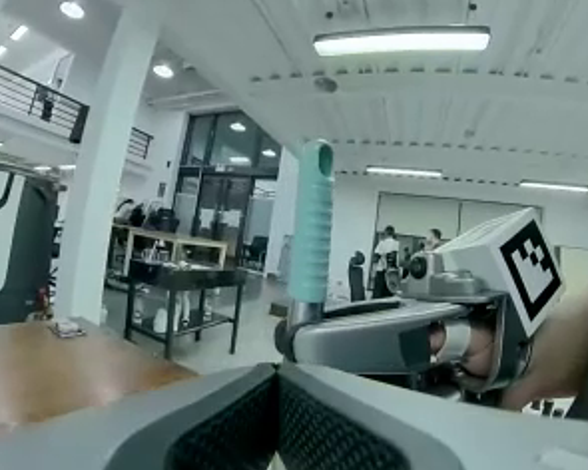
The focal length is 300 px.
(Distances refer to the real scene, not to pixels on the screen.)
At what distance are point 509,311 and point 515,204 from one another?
18.415 feet

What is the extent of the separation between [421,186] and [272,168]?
2.559 metres

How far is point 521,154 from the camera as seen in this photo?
3.660 metres

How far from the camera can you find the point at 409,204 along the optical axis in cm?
493.4

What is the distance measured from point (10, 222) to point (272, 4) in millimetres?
2312

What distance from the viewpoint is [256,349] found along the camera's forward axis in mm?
3017

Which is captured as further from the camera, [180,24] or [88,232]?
[180,24]

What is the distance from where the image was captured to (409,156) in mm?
4462

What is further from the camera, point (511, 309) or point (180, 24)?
point (180, 24)

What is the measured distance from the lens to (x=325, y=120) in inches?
151.84

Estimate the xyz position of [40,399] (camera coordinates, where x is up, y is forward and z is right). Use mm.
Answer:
(-354, 465, -519)

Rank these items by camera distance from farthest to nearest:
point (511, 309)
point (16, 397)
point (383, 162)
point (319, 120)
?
point (383, 162) > point (319, 120) > point (16, 397) > point (511, 309)

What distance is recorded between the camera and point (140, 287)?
211.9 centimetres

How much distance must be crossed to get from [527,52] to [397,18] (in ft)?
3.684

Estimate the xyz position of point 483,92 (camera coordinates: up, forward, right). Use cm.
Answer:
(125.2, 230.5, 171.8)

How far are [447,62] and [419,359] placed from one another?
9.498ft

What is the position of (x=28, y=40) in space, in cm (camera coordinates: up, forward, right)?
(435.2, 451.3, -593.7)

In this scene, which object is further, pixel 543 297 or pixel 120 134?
pixel 120 134

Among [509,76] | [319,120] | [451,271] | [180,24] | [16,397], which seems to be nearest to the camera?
[451,271]

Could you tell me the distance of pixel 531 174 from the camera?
399.9 cm

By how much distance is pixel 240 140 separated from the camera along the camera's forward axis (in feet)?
17.085

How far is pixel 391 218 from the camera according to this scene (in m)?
5.027

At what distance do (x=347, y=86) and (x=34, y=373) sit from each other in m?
3.057
